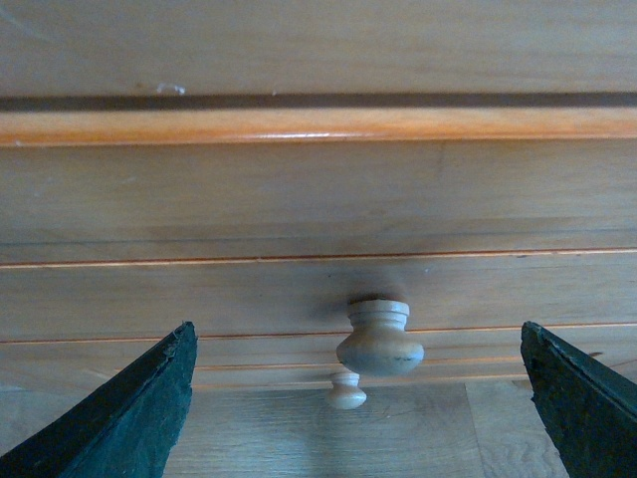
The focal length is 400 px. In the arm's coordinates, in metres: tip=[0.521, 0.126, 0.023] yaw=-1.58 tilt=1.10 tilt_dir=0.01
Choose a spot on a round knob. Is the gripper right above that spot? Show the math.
Round knob: at (379, 349)
Spot straight below the gripper: (348, 347)
Gap right in the picture ≈ 0.008 m
Gap up in the picture ≈ -0.002 m
Picture right, in the arm's axes = (cos(yaw), sin(yaw)) = (cos(-1.58), sin(-1.58)) = (-0.009, -1.000)
Picture up, in the arm's axes = (-sin(yaw), cos(yaw)) = (1.000, -0.009)
Move = gap right × picture right + gap up × picture up = 0.008 × (-0.009, -1.000) + (-0.002) × (1.000, -0.009) = (-0.002, -0.008) m
Target = tip + move = (0.521, 0.126) + (-0.002, -0.008) = (0.519, 0.118) m
Distance to move = √((-0.002)² + (-0.008)²) = 0.008 m
Lined up (within 0.02 m)? 0.008 < 0.02, so yes
